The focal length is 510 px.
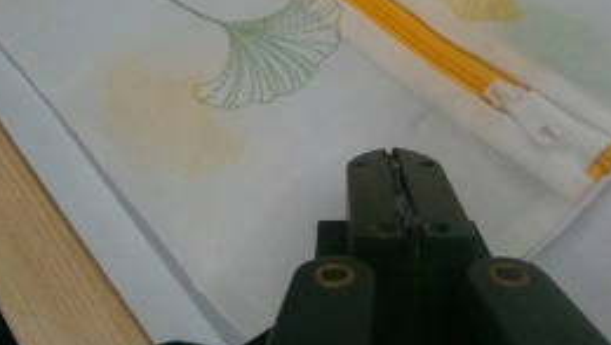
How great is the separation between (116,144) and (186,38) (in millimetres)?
42

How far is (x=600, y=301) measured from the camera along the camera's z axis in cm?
11.6

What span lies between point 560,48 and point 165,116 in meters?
0.122

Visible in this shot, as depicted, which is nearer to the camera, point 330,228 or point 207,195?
point 330,228

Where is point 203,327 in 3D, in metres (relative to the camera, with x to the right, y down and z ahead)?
(-0.023, 0.035, 0.118)

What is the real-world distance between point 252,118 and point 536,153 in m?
0.082

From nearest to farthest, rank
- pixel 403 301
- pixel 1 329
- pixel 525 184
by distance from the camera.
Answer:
pixel 403 301
pixel 525 184
pixel 1 329

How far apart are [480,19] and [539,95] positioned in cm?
3.2

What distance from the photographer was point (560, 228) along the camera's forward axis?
0.122 meters

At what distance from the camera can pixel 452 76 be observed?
5.91 inches

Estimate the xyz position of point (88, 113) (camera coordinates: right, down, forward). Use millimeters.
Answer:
(-68, -18, 165)

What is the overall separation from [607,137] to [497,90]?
0.033 m

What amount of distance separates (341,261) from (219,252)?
0.220ft

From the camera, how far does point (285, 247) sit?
0.124 metres

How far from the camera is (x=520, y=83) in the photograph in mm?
145

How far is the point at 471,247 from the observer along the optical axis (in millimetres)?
74

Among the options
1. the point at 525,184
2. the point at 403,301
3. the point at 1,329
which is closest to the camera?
the point at 403,301

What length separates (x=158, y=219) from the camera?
146 millimetres

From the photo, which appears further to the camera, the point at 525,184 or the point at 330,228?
the point at 525,184

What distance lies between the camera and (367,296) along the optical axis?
0.067 meters

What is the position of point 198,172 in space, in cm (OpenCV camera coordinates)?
(-3.0, 0.0, 15.0)

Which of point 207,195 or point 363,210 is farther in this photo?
point 207,195

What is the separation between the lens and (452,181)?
0.131 meters
